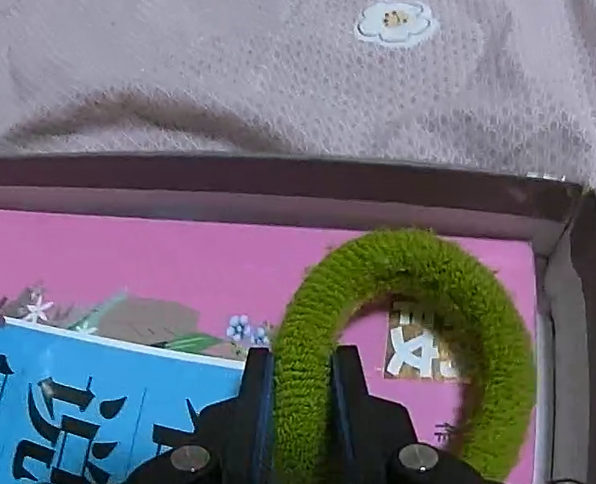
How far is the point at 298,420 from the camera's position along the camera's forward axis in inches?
4.39

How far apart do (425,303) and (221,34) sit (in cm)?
15.5

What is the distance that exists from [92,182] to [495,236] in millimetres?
143

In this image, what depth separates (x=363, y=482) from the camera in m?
0.073

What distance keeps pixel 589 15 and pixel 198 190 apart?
196mm

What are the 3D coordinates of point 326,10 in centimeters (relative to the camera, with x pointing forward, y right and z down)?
(21.3, 1.3, -10.8)

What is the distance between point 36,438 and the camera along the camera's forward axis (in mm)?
142

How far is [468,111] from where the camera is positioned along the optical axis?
171mm

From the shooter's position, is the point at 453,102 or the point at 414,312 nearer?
the point at 414,312

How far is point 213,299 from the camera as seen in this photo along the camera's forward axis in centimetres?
15.8

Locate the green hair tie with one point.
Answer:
[406,366]

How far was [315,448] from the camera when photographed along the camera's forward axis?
0.108 metres

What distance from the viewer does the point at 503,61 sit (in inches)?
7.11

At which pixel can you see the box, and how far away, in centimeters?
(229, 177), 15.7 centimeters

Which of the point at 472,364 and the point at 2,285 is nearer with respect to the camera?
the point at 472,364

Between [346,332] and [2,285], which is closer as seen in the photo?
[346,332]

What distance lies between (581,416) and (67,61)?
0.269 metres

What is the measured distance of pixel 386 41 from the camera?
0.646 feet

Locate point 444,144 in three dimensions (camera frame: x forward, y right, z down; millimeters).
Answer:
(167, 52, -34)
